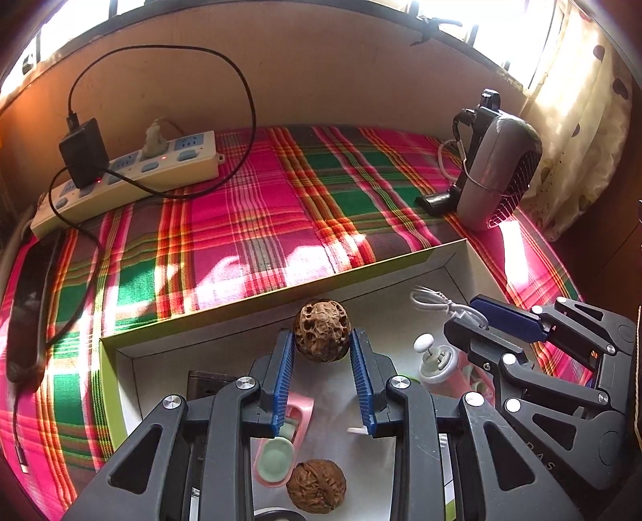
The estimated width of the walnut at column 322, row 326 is 2.7 cm.
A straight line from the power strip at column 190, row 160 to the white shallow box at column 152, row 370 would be 18.5 cm long.
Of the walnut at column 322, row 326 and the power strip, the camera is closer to the walnut.
